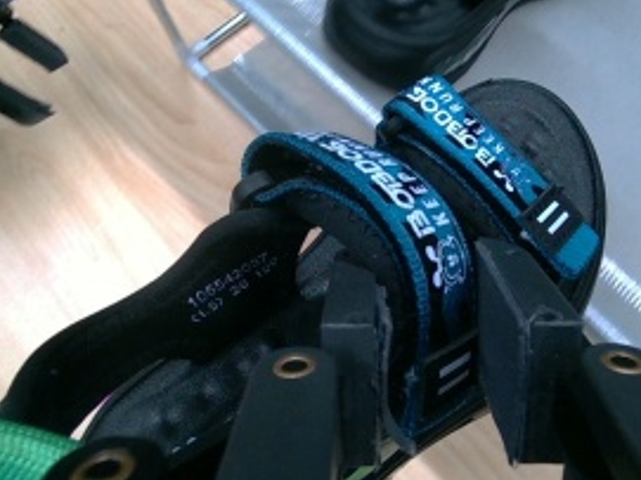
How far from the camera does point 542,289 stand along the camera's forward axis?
7.7 cm

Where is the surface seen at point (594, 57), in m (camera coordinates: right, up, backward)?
(0.131, 0.087, -0.230)

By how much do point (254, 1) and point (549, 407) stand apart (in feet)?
0.792

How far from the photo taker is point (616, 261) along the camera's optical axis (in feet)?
0.646

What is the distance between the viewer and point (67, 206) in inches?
17.81

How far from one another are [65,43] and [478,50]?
0.423m

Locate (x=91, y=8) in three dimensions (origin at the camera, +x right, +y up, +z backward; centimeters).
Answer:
(-21.5, 22.0, -51.7)

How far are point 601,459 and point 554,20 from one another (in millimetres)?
241

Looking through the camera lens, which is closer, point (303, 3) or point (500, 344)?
point (500, 344)

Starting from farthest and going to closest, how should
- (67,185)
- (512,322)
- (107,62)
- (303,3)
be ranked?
(107,62) > (67,185) > (303,3) > (512,322)

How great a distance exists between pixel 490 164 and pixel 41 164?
452 millimetres

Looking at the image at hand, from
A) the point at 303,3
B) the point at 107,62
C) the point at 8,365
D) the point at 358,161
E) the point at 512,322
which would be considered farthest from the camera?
the point at 107,62

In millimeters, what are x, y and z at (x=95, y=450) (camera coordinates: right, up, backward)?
(-25, -24, -61)

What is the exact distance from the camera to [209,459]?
0.065 metres

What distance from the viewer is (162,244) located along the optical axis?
43.1 centimetres

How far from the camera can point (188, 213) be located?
43.7 centimetres

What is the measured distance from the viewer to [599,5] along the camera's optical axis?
0.785ft

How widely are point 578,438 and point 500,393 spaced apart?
0.054ft

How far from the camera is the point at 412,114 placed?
4.69 inches

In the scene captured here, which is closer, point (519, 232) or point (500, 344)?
point (500, 344)

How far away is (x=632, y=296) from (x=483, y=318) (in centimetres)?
14.0

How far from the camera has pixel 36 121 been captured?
396 mm
